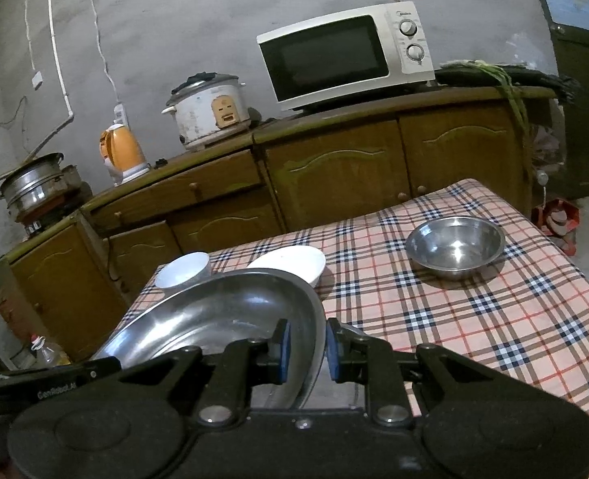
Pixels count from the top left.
relative depth point column 164, row 26 wrt point column 386, row 44 (centimeters): 39
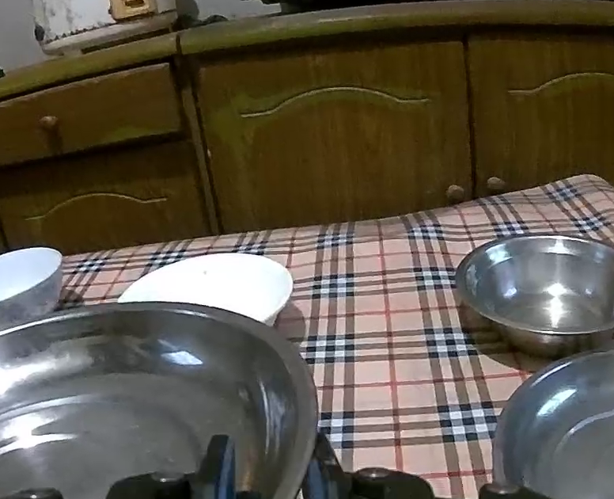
relative depth point column 30, row 89 wrt point column 430, row 287 (centimeters): 25
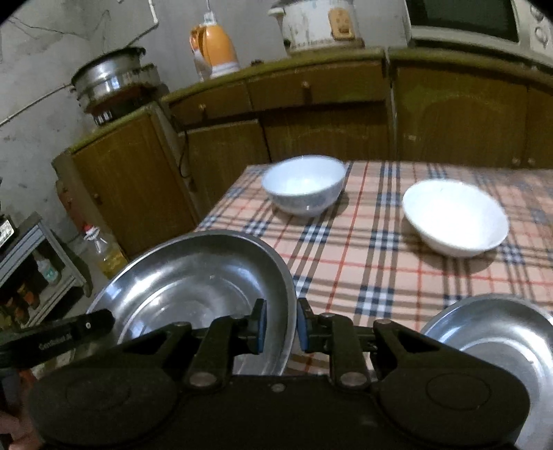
relative depth point column 171, row 162 wrt point column 399, row 118 (centimeters): 37
